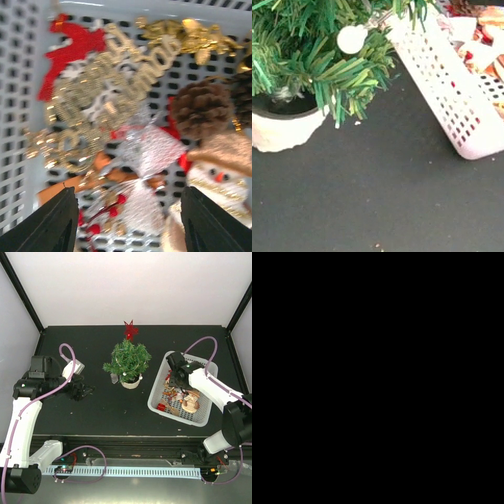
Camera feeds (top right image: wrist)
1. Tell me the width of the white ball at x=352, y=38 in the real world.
Somewhere near 0.6 inches.
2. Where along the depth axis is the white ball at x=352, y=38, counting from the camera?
I'd estimate 9.1 inches.
